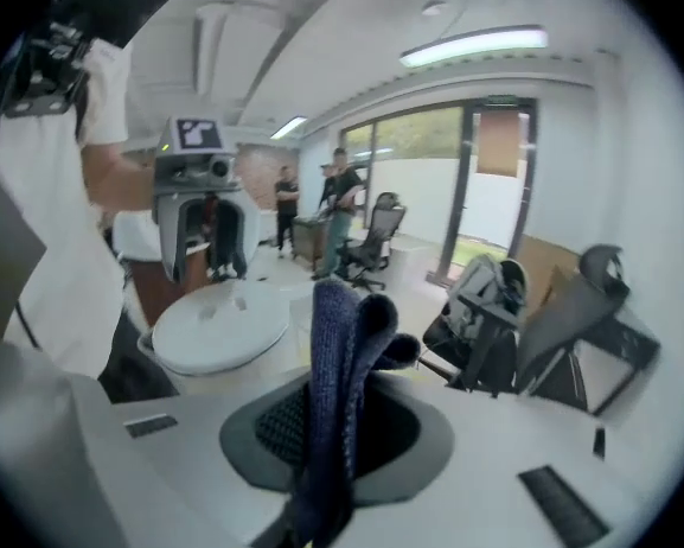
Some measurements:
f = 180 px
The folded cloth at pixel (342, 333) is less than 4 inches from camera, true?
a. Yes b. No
a.
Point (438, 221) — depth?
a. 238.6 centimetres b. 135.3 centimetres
a.
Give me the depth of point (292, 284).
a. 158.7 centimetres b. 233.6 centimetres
b.
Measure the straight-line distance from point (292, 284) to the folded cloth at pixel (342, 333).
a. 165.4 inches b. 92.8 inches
b.
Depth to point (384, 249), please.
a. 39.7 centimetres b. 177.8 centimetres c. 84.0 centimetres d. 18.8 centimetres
b.
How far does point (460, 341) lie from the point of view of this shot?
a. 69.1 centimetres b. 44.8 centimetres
a.
